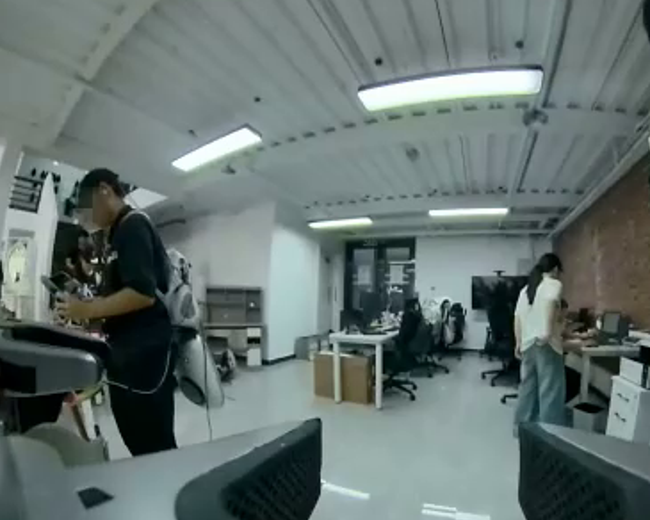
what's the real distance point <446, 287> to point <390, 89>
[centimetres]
Just about 357.2cm.

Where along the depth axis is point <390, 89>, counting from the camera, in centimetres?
The camera is 163.6cm from point <390, 89>.

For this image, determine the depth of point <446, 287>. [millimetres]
About 4333mm from the camera.

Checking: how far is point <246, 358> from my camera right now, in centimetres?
The depth is 432.2cm.

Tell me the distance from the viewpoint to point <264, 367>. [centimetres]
It's about 433.7cm away.

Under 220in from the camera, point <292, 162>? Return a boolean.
True

